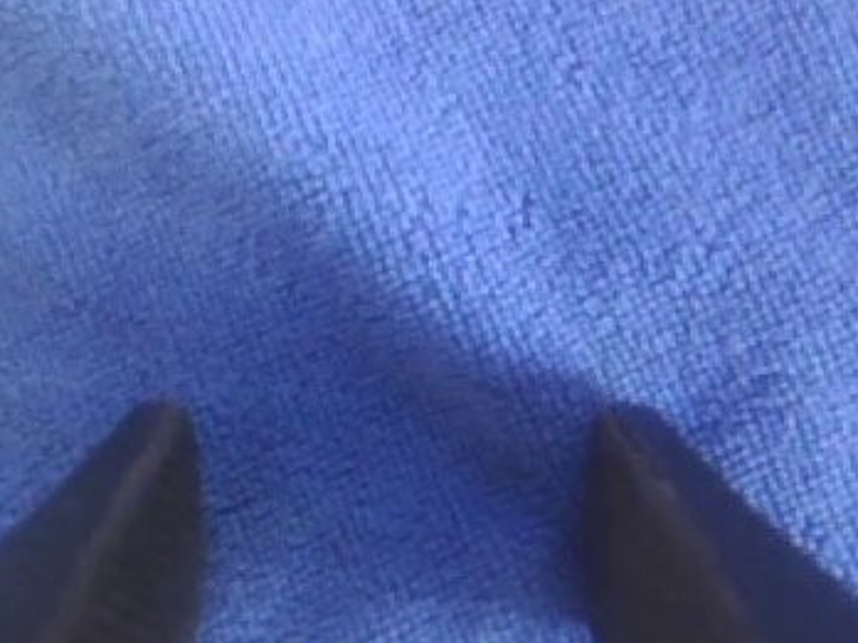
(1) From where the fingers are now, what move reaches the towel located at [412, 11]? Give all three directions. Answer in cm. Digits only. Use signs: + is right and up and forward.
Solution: 0.1, 4.8, 1.8
